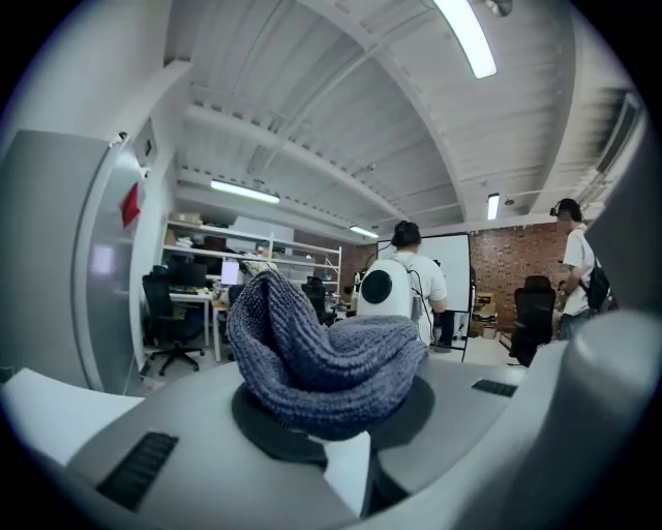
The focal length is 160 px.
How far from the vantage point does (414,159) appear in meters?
1.926

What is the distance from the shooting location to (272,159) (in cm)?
215.8

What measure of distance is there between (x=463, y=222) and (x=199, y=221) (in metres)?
6.096

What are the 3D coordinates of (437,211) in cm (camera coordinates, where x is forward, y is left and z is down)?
(340.7, -275.1, -129.7)

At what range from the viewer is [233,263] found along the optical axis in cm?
227.3

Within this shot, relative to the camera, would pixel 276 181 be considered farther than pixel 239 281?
Yes

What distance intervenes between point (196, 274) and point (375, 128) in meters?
3.240

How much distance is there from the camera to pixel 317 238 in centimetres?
502.6

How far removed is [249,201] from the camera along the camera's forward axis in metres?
3.192

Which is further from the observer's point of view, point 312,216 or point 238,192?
point 312,216

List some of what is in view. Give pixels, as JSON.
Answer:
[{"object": "cloth", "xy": [322, 357]}]

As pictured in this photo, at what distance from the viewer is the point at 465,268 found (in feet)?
4.725

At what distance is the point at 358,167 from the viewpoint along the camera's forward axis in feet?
7.527

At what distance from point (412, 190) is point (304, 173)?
6.969 feet

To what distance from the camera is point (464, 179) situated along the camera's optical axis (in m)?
2.061

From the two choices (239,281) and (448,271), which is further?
(448,271)

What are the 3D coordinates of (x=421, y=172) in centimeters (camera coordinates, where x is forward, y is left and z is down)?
(216.7, -154.4, -150.8)

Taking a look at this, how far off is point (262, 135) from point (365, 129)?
127.3cm
